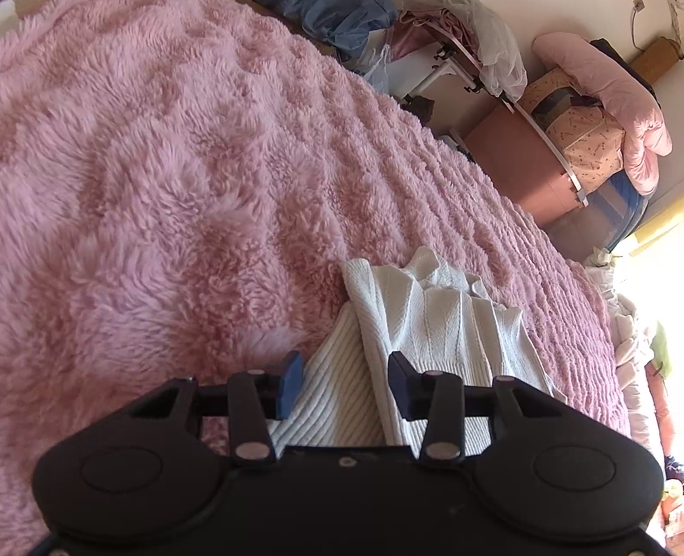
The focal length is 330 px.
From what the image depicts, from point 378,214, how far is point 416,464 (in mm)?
251

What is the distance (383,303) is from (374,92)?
1.547 ft

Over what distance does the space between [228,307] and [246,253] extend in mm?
34

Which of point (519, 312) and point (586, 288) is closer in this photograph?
point (519, 312)

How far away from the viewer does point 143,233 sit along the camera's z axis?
0.430ft

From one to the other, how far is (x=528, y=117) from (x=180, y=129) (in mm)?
1472

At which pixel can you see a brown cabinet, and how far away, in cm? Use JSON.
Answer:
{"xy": [518, 166], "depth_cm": 122.9}

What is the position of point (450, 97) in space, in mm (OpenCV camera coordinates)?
(523, -878, 1333)

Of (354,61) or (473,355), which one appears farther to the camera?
(354,61)

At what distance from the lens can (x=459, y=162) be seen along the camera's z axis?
696 mm

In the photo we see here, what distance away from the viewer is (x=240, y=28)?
0.296 m

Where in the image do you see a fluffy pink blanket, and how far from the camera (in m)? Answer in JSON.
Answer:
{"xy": [166, 192], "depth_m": 0.147}

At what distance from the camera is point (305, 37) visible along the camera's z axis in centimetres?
88.5

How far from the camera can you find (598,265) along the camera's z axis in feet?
3.971

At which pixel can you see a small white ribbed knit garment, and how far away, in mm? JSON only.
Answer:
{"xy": [431, 327], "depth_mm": 260}

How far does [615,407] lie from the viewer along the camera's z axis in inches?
30.81

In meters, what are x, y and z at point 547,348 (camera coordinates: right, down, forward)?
(0.363, 0.124, 0.479)

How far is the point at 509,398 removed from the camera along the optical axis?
78 millimetres

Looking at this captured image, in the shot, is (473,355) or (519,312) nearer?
(473,355)

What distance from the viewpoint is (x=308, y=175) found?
244mm
